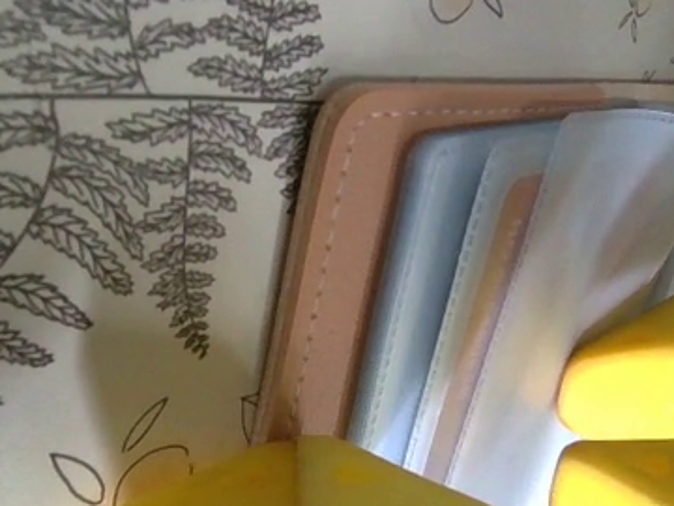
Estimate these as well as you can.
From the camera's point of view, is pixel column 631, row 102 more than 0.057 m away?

Yes.

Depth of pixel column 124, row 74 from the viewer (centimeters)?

It's 6.0 cm away.

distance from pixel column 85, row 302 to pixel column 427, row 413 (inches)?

Around 2.3 in.

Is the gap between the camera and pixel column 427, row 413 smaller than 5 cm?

No.

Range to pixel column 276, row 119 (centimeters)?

7.4 cm.

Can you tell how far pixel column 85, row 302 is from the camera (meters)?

Pixel column 85, row 302 sits about 0.066 m away.

